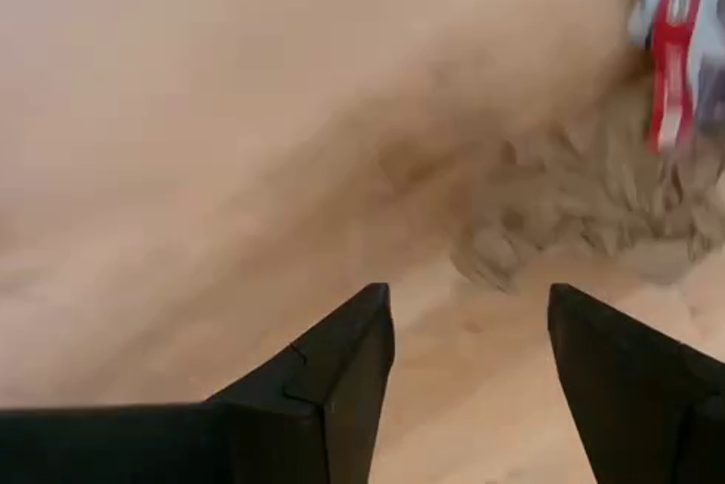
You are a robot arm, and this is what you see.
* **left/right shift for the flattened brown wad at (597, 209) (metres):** right 0.05
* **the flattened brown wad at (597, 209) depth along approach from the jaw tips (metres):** 0.07
